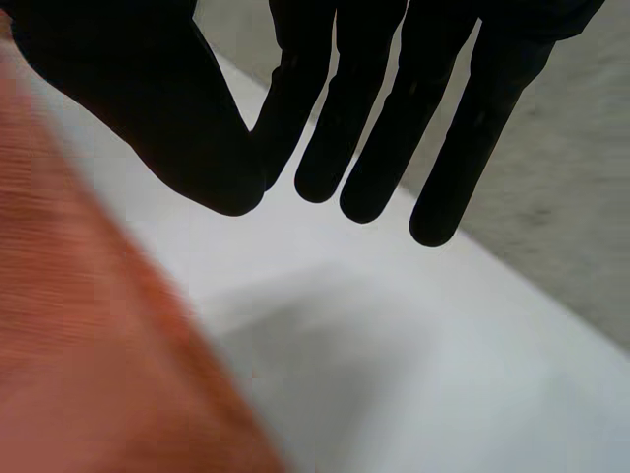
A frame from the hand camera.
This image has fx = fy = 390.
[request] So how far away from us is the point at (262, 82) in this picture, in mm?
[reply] 669 mm
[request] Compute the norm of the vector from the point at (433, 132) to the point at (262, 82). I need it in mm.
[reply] 314 mm
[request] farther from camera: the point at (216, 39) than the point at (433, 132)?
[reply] yes
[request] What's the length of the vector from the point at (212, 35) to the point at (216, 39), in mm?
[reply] 17 mm
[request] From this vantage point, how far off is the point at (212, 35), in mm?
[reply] 733 mm
